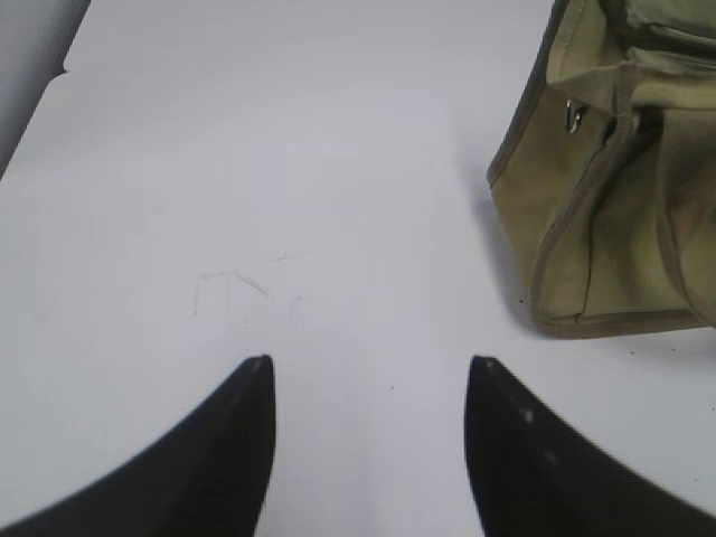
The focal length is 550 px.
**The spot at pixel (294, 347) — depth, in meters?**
0.385 meters

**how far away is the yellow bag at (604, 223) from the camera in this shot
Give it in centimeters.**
32.3 centimeters

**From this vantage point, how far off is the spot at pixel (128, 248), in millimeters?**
452 millimeters

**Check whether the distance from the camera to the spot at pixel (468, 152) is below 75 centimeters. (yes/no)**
yes

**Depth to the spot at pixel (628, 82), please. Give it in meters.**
0.254 meters

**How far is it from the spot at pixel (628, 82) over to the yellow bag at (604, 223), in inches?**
3.7 inches

